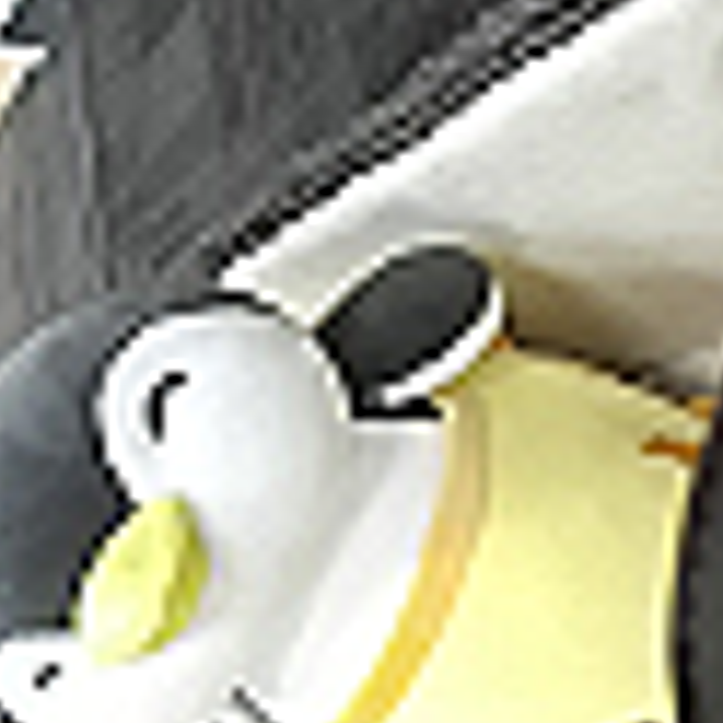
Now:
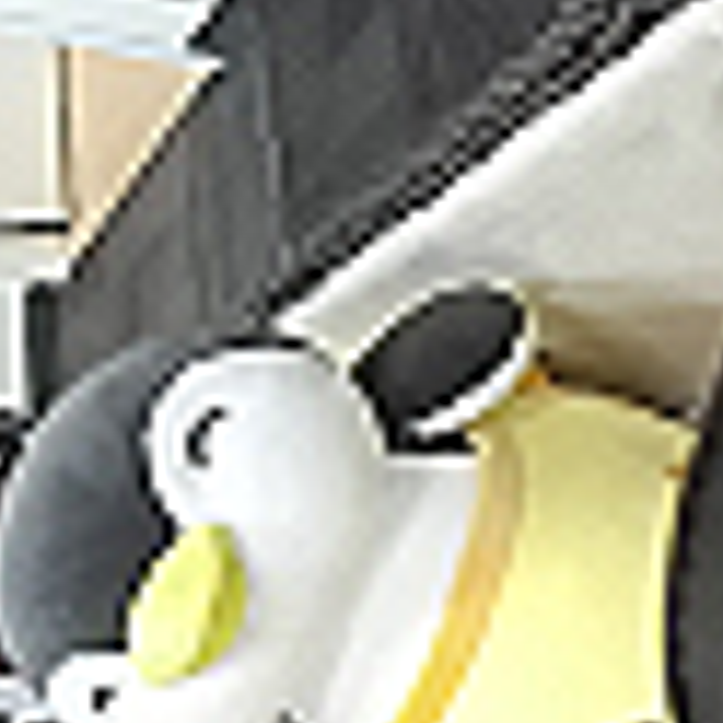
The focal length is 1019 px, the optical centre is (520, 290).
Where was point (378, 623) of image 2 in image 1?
[350, 605]
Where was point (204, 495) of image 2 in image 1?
[161, 466]
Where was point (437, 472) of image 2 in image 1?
[402, 439]
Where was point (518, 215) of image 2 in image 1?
[493, 171]
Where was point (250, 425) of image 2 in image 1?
[211, 391]
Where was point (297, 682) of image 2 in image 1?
[253, 658]
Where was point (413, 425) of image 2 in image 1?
[379, 391]
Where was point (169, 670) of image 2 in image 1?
[122, 649]
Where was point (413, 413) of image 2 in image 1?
[380, 379]
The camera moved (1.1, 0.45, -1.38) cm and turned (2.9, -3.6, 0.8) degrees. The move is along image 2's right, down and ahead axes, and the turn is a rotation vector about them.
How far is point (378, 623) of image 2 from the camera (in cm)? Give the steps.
Match in image 1: (350, 605)
Lens distortion: small
Corrected for the turn = (350, 605) rotated by (-2.9, 3.6, -0.8) degrees = (418, 661)
Parallax in x = 418 - 378 = 40 px
Pixels from centre = 418 - 520 = -102 px
Depth = (focal length × move right - pixels from centre × move ahead) / parallax = (1019 × 1.1 - (-102) × (-1.38)) / 40 = (1120.9 - 140.76) / 40 = 980.14 / 40 = 24.5 cm
